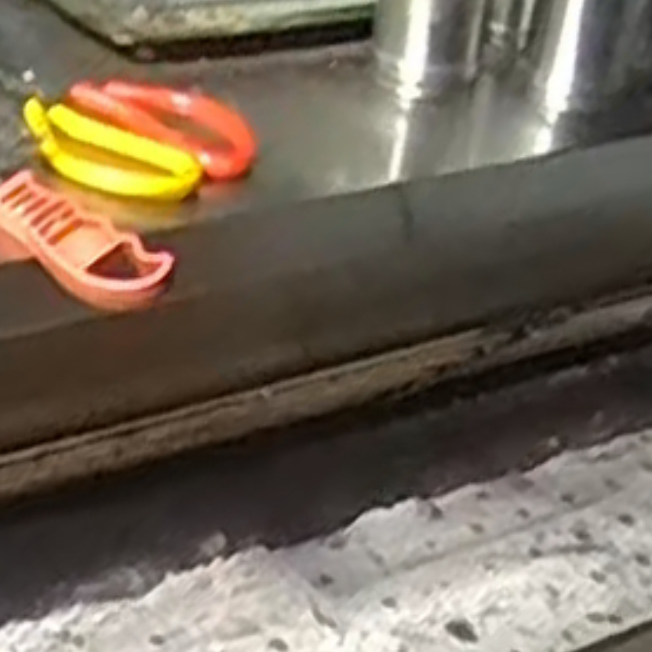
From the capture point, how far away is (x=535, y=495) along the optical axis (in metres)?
1.053

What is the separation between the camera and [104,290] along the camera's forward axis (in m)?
0.639

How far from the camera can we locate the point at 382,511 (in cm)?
99.6

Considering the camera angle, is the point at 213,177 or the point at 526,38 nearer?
the point at 213,177

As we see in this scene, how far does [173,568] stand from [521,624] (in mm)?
211

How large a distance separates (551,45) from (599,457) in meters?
0.329

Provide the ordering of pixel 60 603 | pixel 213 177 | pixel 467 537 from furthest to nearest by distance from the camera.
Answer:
pixel 467 537 → pixel 60 603 → pixel 213 177

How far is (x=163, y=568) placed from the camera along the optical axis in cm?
91.2

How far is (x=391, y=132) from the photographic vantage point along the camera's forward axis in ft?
3.000

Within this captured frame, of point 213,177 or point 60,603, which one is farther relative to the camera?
point 60,603

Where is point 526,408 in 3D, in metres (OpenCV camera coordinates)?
(0.135, 0.056, 1.060)

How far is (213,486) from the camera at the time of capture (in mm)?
935

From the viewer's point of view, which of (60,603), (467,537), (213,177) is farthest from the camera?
(467,537)

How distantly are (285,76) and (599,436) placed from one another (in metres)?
0.367

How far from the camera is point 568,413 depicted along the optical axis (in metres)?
1.088

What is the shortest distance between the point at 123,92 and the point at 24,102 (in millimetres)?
53

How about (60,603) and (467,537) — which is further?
(467,537)

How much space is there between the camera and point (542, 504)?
3.440 ft

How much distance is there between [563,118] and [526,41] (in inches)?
2.19

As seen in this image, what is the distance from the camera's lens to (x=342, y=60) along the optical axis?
909mm

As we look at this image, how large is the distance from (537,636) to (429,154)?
0.294m

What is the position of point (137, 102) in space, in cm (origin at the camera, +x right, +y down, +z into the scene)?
(-9.7, -11.4, 79.2)

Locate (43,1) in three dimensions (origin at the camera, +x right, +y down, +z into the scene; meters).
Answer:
(-0.166, -0.191, 0.906)
